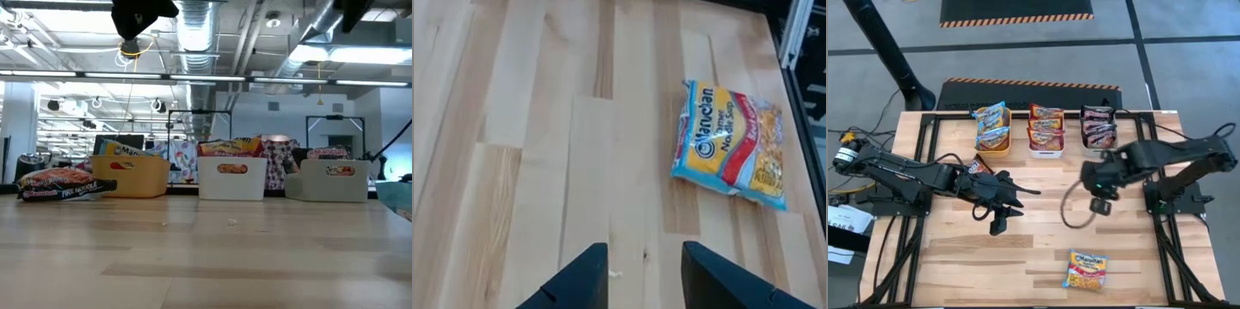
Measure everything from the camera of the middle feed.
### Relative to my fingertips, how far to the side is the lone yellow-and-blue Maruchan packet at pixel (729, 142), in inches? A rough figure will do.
4 inches to the right

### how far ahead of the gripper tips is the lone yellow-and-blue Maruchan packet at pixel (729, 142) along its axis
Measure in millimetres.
Roughly 273 millimetres

